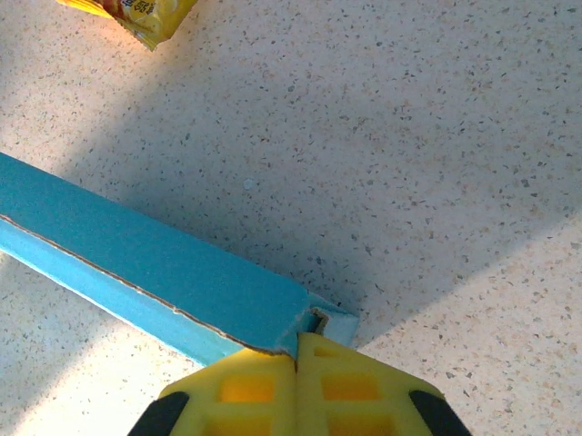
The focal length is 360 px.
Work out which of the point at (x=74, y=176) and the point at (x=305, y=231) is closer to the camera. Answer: the point at (x=305, y=231)
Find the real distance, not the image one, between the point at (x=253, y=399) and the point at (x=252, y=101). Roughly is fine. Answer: 9 inches
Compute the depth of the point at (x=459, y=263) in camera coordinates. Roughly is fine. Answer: 8 inches
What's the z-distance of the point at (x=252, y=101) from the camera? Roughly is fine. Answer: 10 inches
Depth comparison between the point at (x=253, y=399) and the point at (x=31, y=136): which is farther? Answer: the point at (x=31, y=136)
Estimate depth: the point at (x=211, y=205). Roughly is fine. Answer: 10 inches
